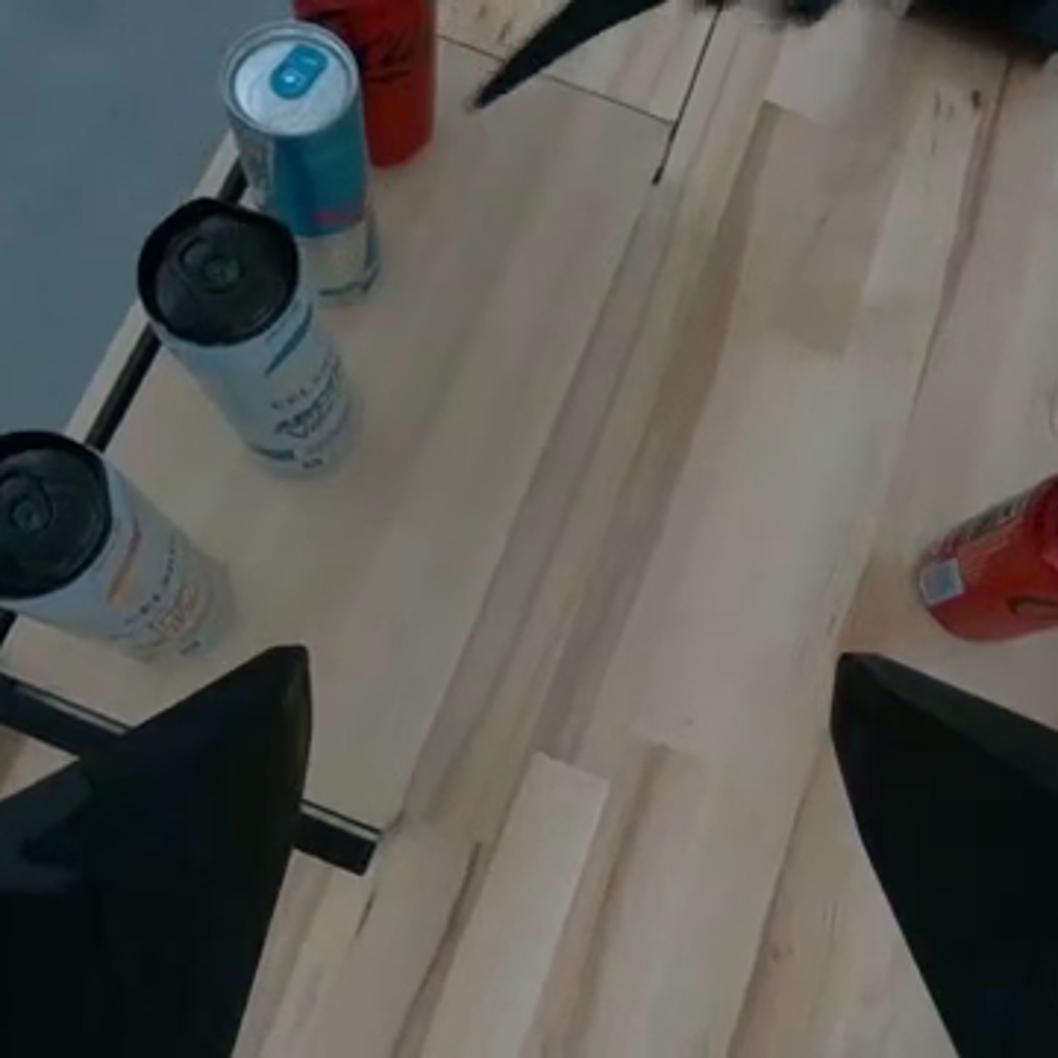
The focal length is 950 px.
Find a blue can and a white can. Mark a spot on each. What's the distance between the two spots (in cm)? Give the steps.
Blue can: pixel (292, 86), depth ≈ 36.3 cm
White can: pixel (57, 542), depth ≈ 29.0 cm
Offset across the image ≈ 18.3 cm
Depth offset = 36.3 - 29.0 = 7.3 cm
Distance = √(offset across the image² + depth offset²) = √(18.3² + 7.3²) = 19.7 cm
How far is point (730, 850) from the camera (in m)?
0.473
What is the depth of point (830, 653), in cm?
50.2
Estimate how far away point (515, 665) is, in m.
0.489
